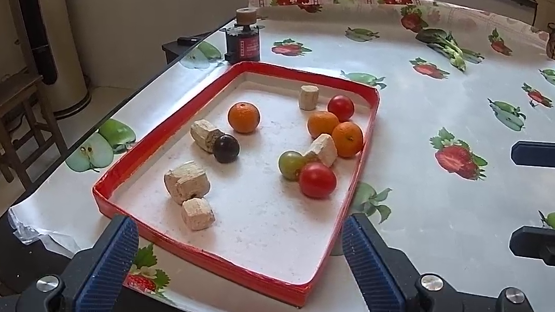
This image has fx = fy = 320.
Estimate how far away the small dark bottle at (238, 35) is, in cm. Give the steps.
Actual size ≈ 5.5 cm
Edge pixels: (225, 35), (259, 35)
Size in pixels = 259 - 225 = 34 px
Distance = focal length · actual size / size in pixels = 320 · 5.5 / 34 = 51.8 cm
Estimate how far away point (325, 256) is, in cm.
20.7
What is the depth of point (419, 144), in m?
0.336
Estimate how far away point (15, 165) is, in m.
1.228
